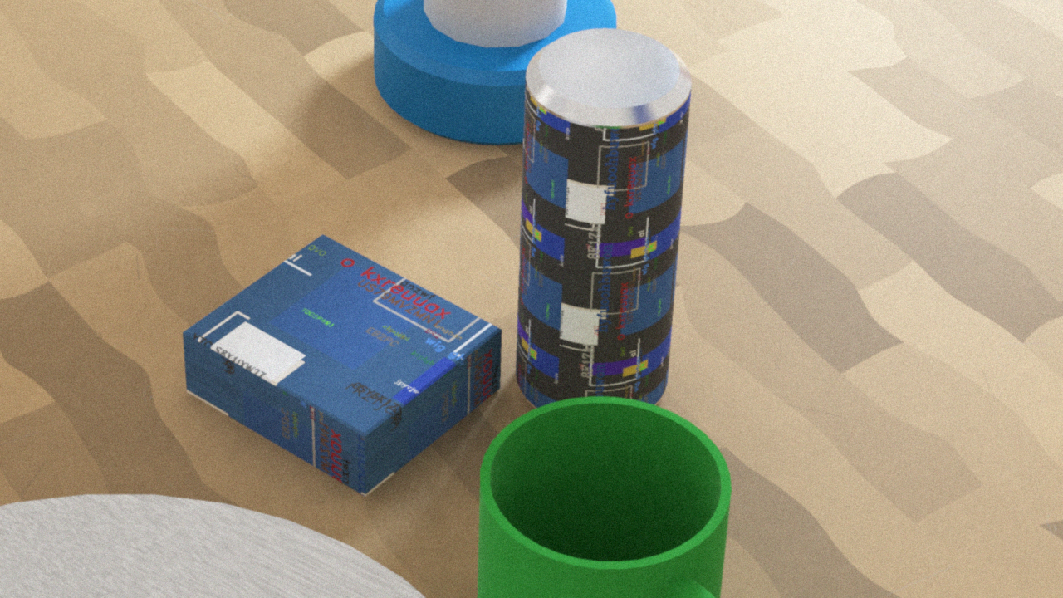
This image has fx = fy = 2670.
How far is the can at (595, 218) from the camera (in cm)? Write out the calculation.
Real span ≈ 5.2 cm
Edge pixels: (520, 216), (680, 222)
Apparent span = √((680 - 520)² + (222 - 216)²) = 160 px
Depth = focal length · real span / apparent span = 2670 · 5.2 / 160 = 86.8 cm
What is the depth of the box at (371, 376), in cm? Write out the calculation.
Real span ≈ 8.9 cm
Edge pixels: (234, 296), (454, 425)
Apparent span = √((454 - 234)² + (425 - 296)²) = 255 px
Depth = focal length · real span / apparent span = 2670 · 8.9 / 255 = 93.2 cm
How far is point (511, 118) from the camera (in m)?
1.030
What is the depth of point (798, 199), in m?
1.020
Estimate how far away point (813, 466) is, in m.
0.904
